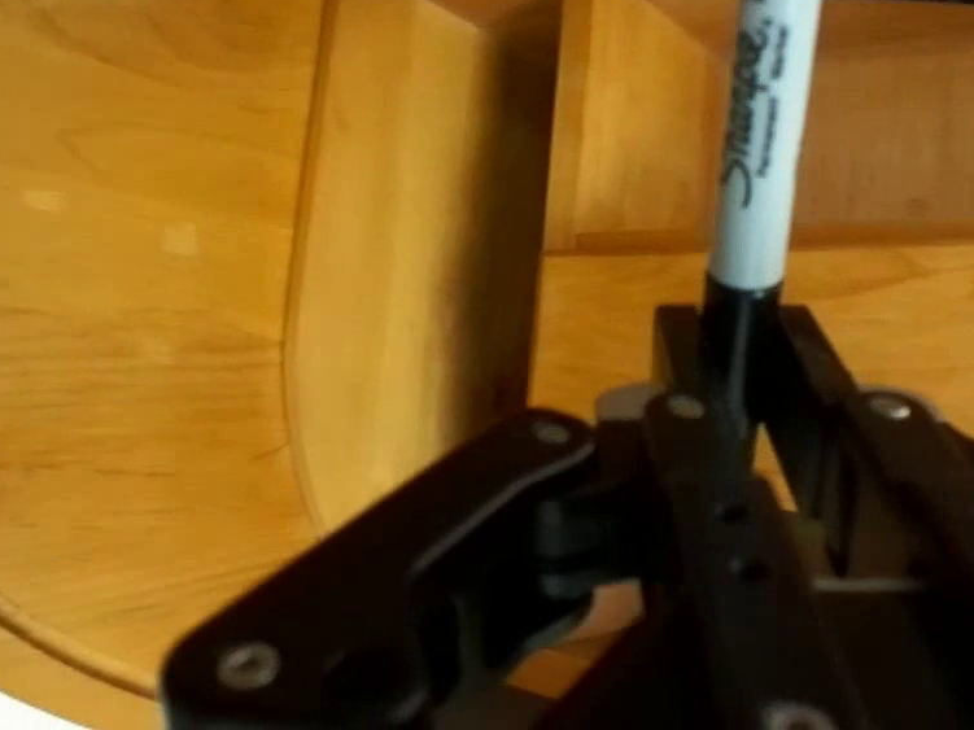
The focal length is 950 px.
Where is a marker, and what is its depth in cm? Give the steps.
Pixel: (759, 215)
Endpoints: (728, 110), (804, 119)
Apparent size = √((804 − 728)² + (119 − 110)²) = 77 px
True size ≈ 1.1 cm
Distance from the camera = focal length × true size / apparent size = 950 × 1.1 / 77 = 13.6 cm
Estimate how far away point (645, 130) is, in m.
0.469
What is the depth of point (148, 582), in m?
0.374
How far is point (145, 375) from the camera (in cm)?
37.9
